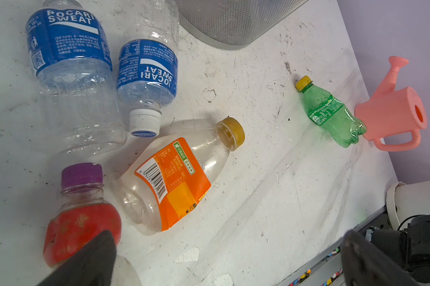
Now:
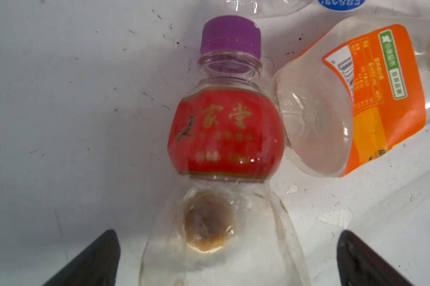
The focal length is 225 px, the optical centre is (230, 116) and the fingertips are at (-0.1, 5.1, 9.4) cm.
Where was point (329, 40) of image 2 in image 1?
[143, 156]
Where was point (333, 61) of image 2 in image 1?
[141, 171]
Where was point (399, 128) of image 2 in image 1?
[199, 189]
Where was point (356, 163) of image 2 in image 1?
[176, 218]
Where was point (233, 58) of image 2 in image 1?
[81, 187]
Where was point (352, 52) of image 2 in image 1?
[159, 158]
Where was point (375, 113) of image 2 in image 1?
[185, 185]
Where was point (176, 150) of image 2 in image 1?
[47, 253]
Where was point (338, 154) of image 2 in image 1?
[153, 219]
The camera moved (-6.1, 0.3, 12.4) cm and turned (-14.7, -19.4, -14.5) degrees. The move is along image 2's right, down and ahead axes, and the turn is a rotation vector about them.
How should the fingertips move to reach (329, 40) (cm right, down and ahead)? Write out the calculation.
Match in image 1: (143, 156)
Lens distortion: small
Without the rotation = (143, 156) rotated by (14.7, 19.4, 14.5) degrees = (223, 85)
Shift in x = 223 - 329 = -106 px
Pixels from centre = 223 - 230 = -7 px
Depth = (focal length * move right - pixels from centre * move ahead) / shift = (225 * (-6.1) - (-7) * 12.4) / (-106) = (-1372.5 - (-86.8)) / (-106) = -1285.7 / (-106) = 12.1 cm
Right of the camera ~ 5.3 cm
Down from the camera ~ -3.8 cm
From the fingertips = (right, down, depth) - fingertips = (5.3, -3.8, 12.1) - (-0.1, 5.1, 9.4) = (5.4, -8.9, 2.7) cm
Between the fingers? no
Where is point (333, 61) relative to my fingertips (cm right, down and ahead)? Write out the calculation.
Match in image 1: (141, 171)
Lens distortion: small
Without the rotation = (141, 171) rotated by (14.7, 19.4, 14.5) degrees = (219, 98)
Shift in x = 219 - 333 = -114 px
Pixels from centre = 219 - 230 = -11 px
Depth = (focal length * move right - pixels from centre * move ahead) / shift = (225 * (-6.1) - (-11) * 12.4) / (-114) = (-1372.5 - (-136.4)) / (-114) = -1236.1 / (-114) = 10.8 cm
Right of the camera ~ 5.0 cm
Down from the camera ~ -2.5 cm
From the fingertips = (right, down, depth) - fingertips = (5.0, -2.5, 10.8) - (-0.1, 5.1, 9.4) = (5.1, -7.6, 1.4) cm
Between the fingers? no
